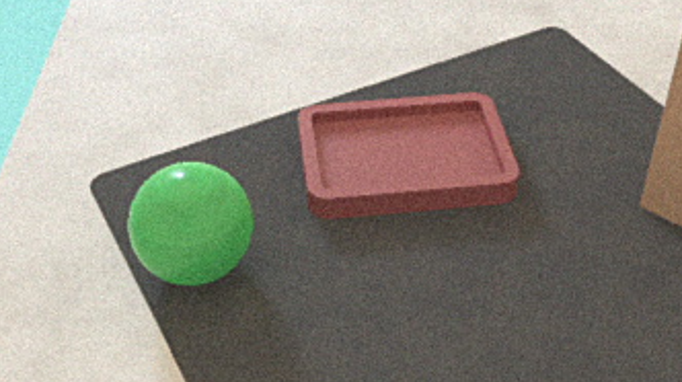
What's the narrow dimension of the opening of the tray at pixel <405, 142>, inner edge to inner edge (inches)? 2.9
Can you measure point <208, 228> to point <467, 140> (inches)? 7.8
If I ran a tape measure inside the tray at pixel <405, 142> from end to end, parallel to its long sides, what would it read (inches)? 4.4
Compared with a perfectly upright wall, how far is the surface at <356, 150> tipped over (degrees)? 90
